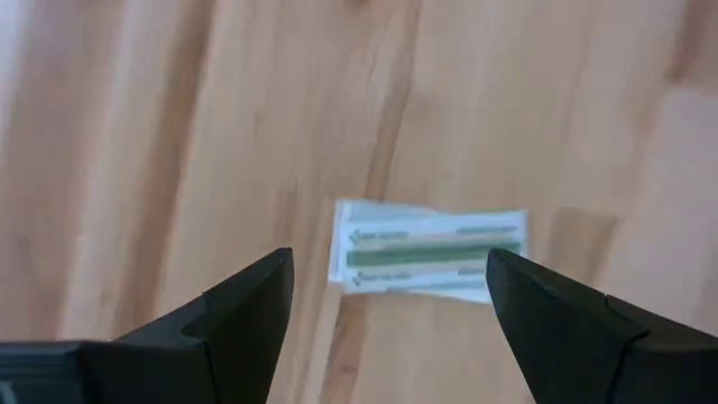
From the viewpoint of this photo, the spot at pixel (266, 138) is 0.175 m away.
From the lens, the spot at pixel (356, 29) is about 0.175 m away.
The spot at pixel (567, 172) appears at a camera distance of 0.178 m.
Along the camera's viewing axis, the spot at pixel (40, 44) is 0.172 m out.
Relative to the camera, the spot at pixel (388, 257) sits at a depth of 0.177 m.
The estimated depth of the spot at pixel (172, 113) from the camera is 0.174 m.
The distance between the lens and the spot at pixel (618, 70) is 0.177 m.
